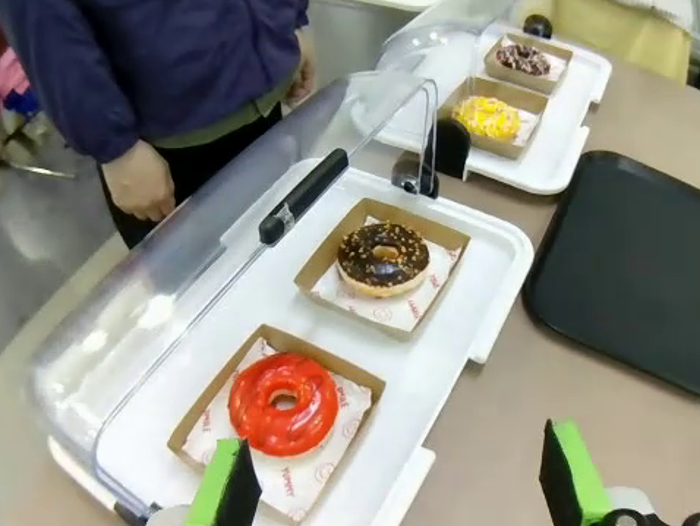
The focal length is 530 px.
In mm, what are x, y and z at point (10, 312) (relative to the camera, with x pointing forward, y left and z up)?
(1748, 1305, -180)

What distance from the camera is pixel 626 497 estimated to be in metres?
0.096

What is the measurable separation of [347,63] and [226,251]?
113.2 cm

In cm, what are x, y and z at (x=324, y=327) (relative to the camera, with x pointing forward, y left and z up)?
(51.1, 2.5, -6.2)

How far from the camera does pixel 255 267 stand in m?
0.566

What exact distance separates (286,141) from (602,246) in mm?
399

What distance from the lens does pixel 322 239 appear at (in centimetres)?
59.0

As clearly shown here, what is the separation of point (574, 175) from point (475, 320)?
0.293 metres

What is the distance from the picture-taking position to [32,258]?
6.282 feet

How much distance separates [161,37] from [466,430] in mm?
568

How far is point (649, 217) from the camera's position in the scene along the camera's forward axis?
61.5cm

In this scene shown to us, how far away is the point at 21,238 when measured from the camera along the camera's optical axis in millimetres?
1995

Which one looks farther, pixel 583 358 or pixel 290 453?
pixel 583 358

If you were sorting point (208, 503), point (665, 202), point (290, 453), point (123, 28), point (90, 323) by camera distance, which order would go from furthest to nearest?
point (665, 202), point (123, 28), point (290, 453), point (90, 323), point (208, 503)

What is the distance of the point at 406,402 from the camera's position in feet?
1.488

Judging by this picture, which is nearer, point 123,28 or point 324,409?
point 324,409

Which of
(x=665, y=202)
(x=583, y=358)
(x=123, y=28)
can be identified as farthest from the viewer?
(x=665, y=202)

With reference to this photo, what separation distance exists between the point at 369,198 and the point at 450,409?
25.2cm

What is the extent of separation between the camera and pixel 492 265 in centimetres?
55.4

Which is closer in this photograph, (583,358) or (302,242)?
(583,358)

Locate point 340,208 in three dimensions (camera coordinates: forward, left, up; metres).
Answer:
(0.622, 0.011, 0.064)

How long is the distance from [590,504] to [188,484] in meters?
0.383

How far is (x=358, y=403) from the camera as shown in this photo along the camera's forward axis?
441mm
